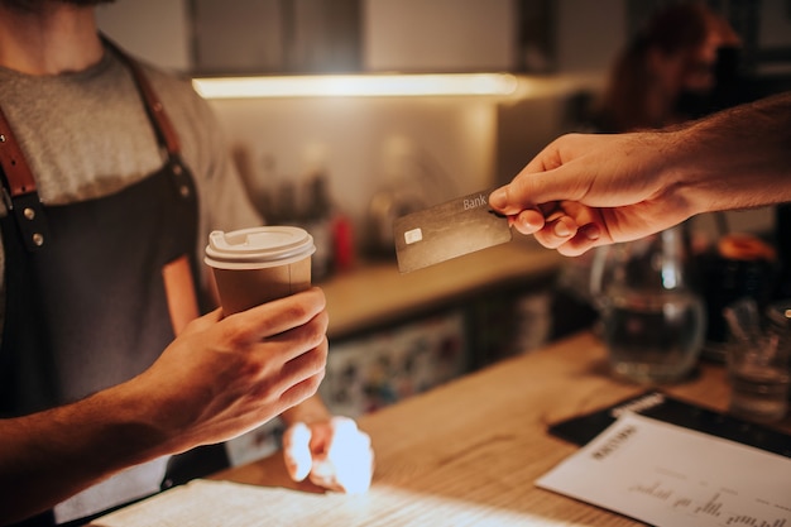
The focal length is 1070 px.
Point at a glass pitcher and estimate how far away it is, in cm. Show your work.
Location: (648, 307)
Endpoints: (640, 239), (660, 383)
Span in pixels = √((660 − 640)² + (383 − 239)²) = 145 px
Real span ≈ 16.6 cm
Depth = focal length × real span / span in pixels = 1070 × 16.6 / 145 = 122.5 cm
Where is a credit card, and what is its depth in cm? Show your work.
Location: (447, 231)
Endpoints: (396, 247), (504, 216)
Span in pixels = √((504 − 396)² + (247 − 216)²) = 112 px
Real span ≈ 9.5 cm
Depth = focal length × real span / span in pixels = 1070 × 9.5 / 112 = 90.8 cm
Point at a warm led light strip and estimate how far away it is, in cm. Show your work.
Location: (359, 86)
Endpoints: (195, 86), (516, 84)
Span in pixels = √((516 − 195)² + (86 − 84)²) = 321 px
Real span ≈ 65.2 cm
Depth = focal length × real span / span in pixels = 1070 × 65.2 / 321 = 217.3 cm
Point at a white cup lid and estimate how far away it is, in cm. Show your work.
Location: (258, 247)
Endpoints: (206, 252), (312, 243)
Span in pixels = √((312 − 206)² + (252 − 243)²) = 106 px
Real span ≈ 8.2 cm
Depth = focal length × real span / span in pixels = 1070 × 8.2 / 106 = 82.8 cm
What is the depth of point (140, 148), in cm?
117.4
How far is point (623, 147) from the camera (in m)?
0.931
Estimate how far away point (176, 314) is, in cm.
113.5
